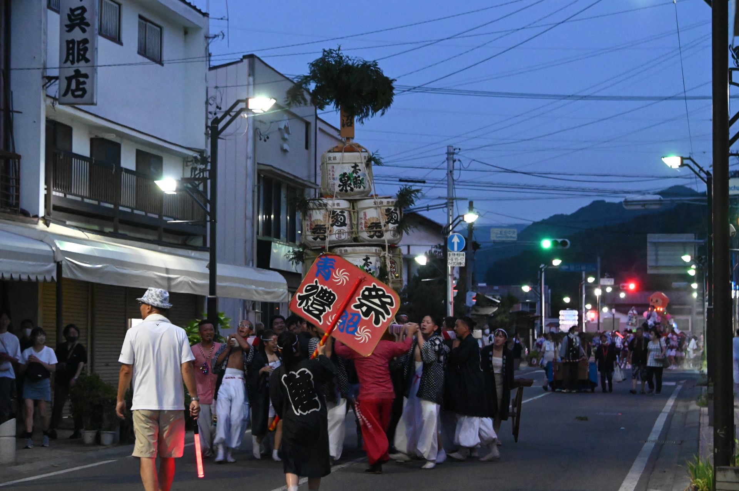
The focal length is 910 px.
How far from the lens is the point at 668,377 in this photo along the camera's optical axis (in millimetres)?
37844

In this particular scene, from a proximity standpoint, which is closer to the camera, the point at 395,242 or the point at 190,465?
the point at 190,465

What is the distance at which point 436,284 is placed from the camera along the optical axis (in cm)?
4031

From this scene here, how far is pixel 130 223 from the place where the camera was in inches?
885

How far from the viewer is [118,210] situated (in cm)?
2131

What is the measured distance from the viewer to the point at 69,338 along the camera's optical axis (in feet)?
48.6

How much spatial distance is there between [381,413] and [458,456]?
1.83 m

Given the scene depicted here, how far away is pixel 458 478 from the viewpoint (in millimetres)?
10633

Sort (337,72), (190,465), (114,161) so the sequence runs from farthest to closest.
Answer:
(114,161) → (337,72) → (190,465)

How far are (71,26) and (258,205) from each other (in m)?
12.5

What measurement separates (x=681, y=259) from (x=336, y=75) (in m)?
37.2

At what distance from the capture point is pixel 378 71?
15320 mm

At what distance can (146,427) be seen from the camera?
7.81m

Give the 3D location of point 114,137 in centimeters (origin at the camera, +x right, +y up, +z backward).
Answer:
(-621, 262, -2214)

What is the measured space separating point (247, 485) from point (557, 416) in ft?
33.6

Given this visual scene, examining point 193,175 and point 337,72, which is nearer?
point 337,72

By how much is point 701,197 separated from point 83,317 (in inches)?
928

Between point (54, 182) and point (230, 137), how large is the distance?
10.9 metres

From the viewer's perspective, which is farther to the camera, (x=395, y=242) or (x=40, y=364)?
(x=395, y=242)

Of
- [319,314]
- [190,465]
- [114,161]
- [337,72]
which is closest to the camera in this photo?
[319,314]

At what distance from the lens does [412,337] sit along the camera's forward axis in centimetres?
1160

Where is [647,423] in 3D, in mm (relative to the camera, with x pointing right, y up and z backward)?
(5336, -3427, -17453)

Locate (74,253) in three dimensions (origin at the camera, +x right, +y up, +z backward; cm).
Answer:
(-510, -15, -1573)
